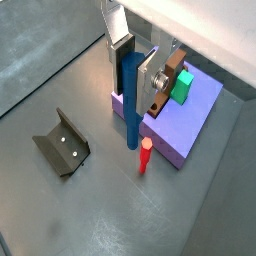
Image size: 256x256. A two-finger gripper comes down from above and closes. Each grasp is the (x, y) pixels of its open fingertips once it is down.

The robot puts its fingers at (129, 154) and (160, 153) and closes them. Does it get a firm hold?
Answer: Yes

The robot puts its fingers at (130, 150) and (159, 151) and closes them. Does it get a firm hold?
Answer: Yes

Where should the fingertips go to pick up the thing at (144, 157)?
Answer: [[135, 149], [155, 156]]

